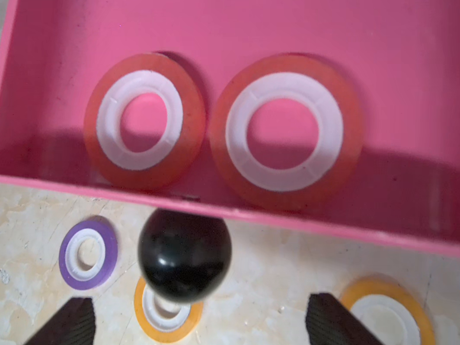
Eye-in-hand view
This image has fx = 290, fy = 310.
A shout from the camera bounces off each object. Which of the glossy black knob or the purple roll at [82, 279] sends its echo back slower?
the purple roll
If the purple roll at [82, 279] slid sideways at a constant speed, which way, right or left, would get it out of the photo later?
right
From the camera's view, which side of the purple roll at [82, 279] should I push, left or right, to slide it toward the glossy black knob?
left
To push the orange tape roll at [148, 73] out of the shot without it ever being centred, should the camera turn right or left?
right
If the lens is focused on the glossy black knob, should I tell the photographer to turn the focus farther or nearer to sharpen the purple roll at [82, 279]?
farther
